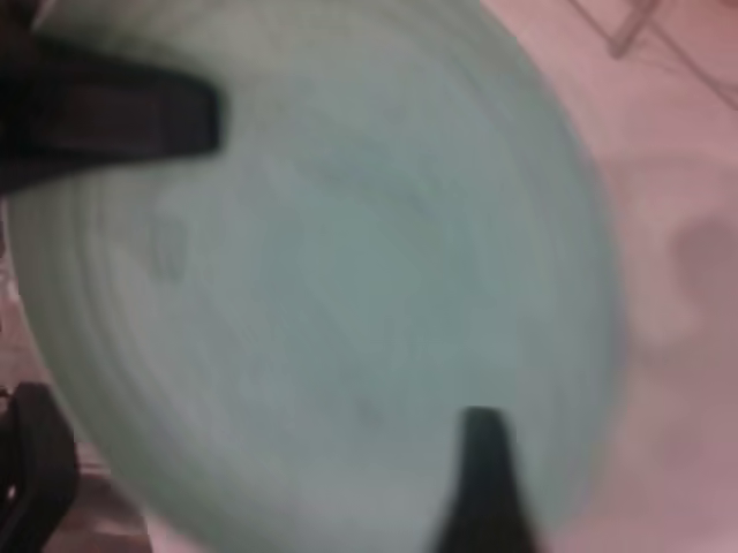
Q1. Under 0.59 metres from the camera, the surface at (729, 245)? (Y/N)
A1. Y

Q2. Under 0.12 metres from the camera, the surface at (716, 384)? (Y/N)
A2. N

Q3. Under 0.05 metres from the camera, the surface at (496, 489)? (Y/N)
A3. N

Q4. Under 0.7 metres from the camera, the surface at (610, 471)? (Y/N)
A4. Y

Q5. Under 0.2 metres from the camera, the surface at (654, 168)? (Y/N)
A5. N

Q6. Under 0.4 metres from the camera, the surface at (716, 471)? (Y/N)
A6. Y

